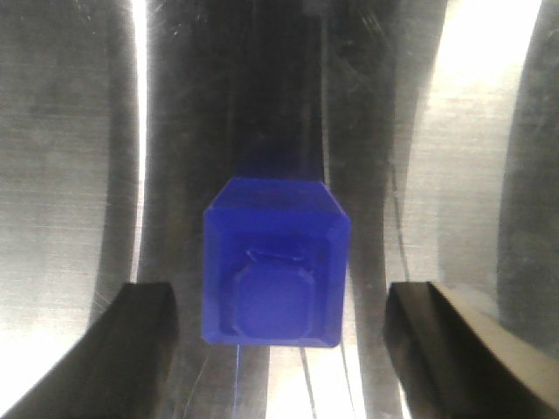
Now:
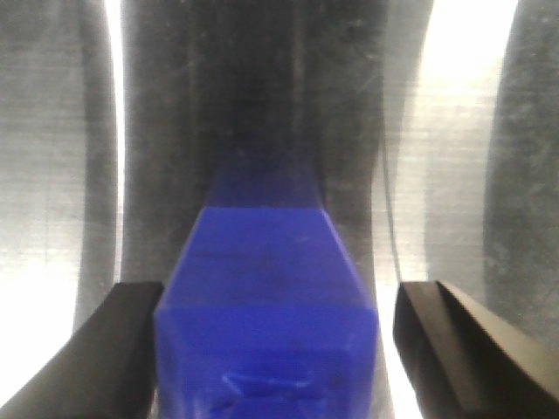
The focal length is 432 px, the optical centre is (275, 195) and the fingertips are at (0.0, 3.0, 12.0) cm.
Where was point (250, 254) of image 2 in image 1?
[264, 196]
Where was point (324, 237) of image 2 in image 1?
[320, 191]
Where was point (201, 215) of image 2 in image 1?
[229, 181]
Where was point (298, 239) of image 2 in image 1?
[300, 191]
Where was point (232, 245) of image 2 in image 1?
[251, 193]
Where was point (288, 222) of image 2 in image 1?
[294, 186]
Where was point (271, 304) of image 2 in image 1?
[277, 211]
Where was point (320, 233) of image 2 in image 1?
[318, 190]
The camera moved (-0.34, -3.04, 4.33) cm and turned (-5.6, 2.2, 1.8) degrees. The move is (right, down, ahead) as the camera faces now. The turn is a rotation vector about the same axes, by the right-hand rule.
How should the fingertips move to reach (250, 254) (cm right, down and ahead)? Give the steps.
Match in image 1: (264, 196)
Lens distortion: small
Without the rotation = (264, 196) rotated by (5.6, -2.2, -1.8) degrees = (247, 154)
Parallax in y = 154 - 254 = -100 px
Pixels from centre = 154 - 195 = -41 px
Depth = (focal length · move down - pixels from centre · move ahead) / parallax = (432 · (-3.04) - (-41) · 4.33) / (-100) = (-1313.28 - (-177.53)) / (-100) = -1135.75 / (-100) = 11.4 cm
Right of the camera = (x - centre x) · depth / focal length = (250 - 275) · 11.4 / 432 = -0.7 cm
Down from the camera = (y - centre y) · depth / focal length = (254 - 195) · 11.4 / 432 = 1.6 cm
From the fingertips = (right, down, depth) - fingertips = (-0.7, 1.6, 11.4) - (0.0, 3.0, 12.0) = (-0.7, -1.4, -0.6) cm
Would closing now pinch that exact spot? maybe
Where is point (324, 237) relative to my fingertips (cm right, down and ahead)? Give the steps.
Match in image 1: (320, 191)
Lens distortion: small
Without the rotation = (320, 191) rotated by (5.6, -2.2, -1.8) degrees = (303, 148)
Parallax in y = 148 - 237 = -89 px
Pixels from centre = 148 - 195 = -47 px
Depth = (focal length · move down - pixels from centre · move ahead) / parallax = (432 · (-3.04) - (-47) · 4.33) / (-89) = (-1313.28 - (-203.51)) / (-89) = -1109.77 / (-89) = 12.5 cm
Right of the camera = (x - centre x) · depth / focal length = (324 - 275) · 12.5 / 432 = 1.4 cm
Down from the camera = (y - centre y) · depth / focal length = (237 - 195) · 12.5 / 432 = 1.2 cm
From the fingertips = (right, down, depth) - fingertips = (1.4, 1.2, 12.5) - (0.0, 3.0, 12.0) = (1.4, -1.8, 0.5) cm
Would closing now pinch that exact spot? maybe
